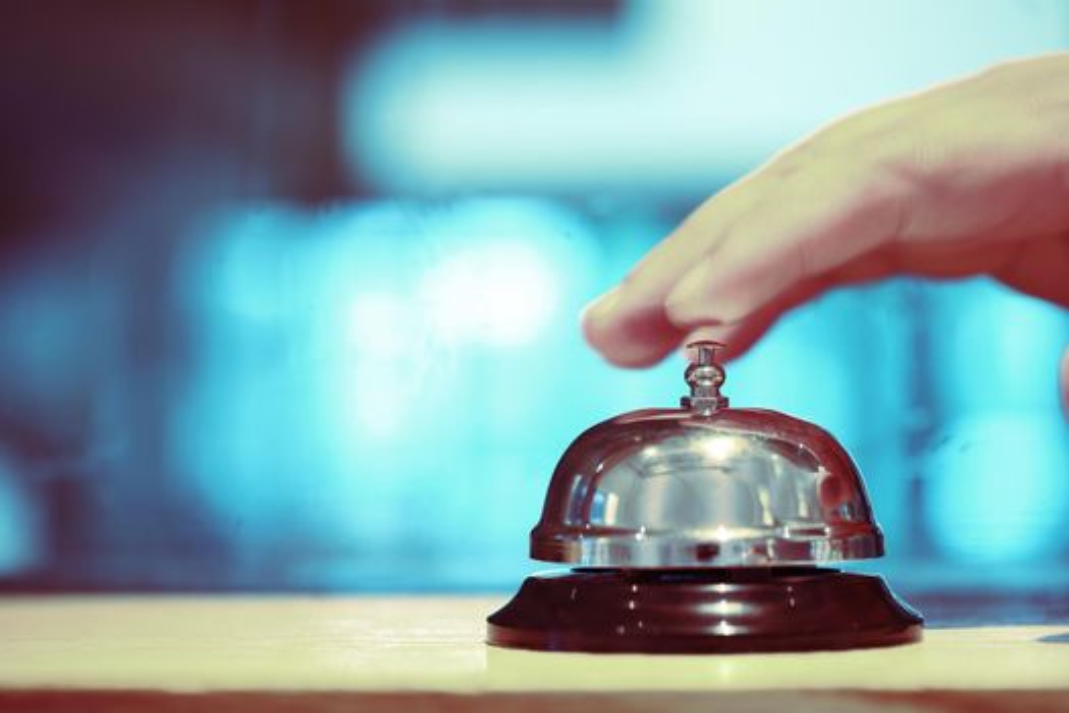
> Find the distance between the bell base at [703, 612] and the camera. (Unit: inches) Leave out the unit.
18.8
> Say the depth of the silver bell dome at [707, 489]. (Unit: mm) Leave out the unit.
491
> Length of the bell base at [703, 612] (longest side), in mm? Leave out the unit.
82
